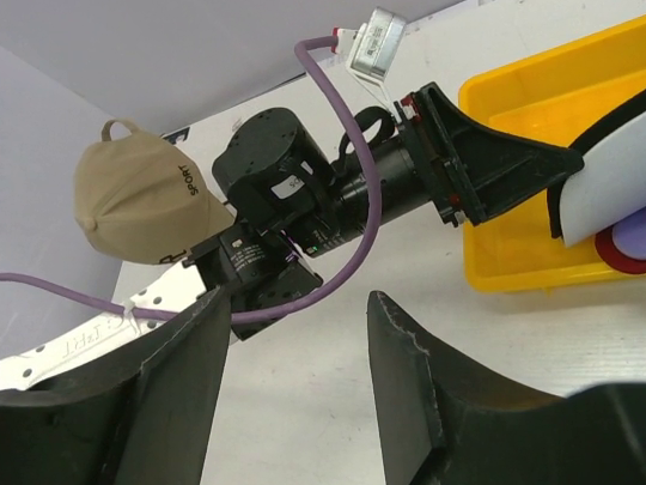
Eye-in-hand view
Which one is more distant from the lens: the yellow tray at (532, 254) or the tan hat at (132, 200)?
tan hat
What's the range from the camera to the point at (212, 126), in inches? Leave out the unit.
36.7
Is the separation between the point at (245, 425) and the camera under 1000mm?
Yes.
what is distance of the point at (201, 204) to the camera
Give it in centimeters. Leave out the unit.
63.0
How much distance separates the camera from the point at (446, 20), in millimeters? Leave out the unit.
665
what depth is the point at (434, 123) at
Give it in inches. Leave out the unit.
12.2
